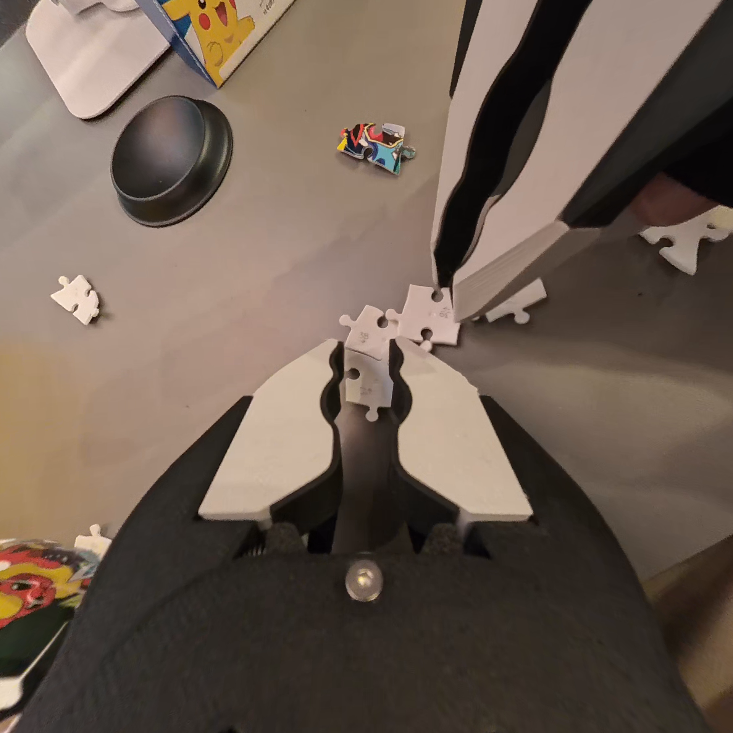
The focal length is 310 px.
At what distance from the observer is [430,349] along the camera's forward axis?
142 millimetres

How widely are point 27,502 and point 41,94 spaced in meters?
0.320

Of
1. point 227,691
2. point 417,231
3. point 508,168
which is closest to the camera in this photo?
point 227,691

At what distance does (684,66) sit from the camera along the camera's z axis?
48 mm

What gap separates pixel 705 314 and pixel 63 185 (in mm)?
390

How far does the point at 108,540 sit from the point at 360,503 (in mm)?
145

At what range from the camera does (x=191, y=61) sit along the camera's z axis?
200 millimetres

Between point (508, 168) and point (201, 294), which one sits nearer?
point (508, 168)

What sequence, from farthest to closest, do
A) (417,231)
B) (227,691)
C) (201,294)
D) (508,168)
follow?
(201,294) → (417,231) → (508,168) → (227,691)

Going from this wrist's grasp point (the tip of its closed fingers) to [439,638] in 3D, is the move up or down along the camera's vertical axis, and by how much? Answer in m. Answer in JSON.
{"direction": "down", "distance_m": 0.048}

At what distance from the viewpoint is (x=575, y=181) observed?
0.067 meters

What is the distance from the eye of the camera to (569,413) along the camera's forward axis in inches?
4.95

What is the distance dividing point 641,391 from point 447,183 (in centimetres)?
11.0

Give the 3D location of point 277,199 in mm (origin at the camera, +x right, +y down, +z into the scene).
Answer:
(-52, -97, 179)

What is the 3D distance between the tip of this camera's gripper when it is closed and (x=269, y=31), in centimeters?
22.5

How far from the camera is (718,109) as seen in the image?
4.6cm

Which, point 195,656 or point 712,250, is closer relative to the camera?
point 195,656

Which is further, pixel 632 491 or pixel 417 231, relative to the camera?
pixel 417 231

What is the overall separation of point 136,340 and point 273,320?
94 millimetres

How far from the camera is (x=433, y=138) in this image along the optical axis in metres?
0.160

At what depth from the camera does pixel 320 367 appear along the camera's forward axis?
4.18 inches

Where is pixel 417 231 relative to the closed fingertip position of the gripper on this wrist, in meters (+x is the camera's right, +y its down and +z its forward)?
(0.025, -0.058, 0.012)

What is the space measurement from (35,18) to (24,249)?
0.719 ft

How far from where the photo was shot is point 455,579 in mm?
49

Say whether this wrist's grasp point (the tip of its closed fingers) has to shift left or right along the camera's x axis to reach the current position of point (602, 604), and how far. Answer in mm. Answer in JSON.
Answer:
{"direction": "right", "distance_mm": 38}

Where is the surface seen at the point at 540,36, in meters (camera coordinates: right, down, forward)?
(0.042, -0.080, 0.075)

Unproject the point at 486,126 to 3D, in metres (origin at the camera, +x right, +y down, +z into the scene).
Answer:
(0.037, -0.073, 0.094)
